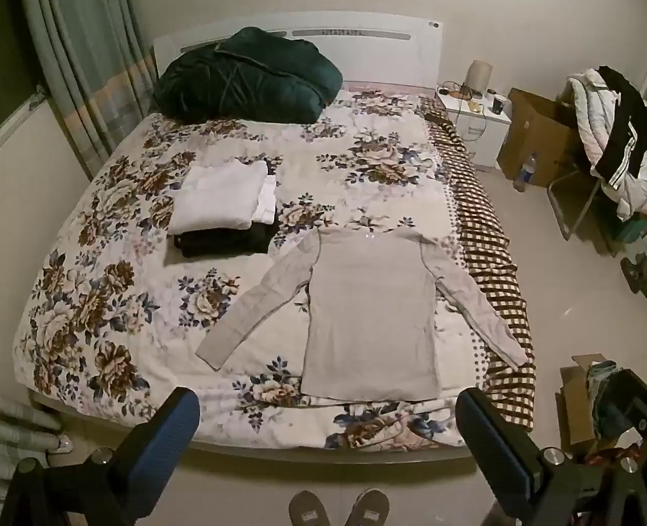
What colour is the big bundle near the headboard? Dark green
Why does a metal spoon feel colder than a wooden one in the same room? Metal conducts heat away from your hand faster than wood does.
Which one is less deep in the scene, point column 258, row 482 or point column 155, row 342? point column 155, row 342
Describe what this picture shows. A bedroom seen from above the foot of a bed, with a long-sleeved top laid flat and a stack of folded clothes on the bedding, and two dark gripper arms at the bottom corners.
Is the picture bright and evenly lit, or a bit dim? A bit dim
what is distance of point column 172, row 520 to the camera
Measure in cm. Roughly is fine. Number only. 82
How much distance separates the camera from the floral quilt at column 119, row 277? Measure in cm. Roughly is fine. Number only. 93
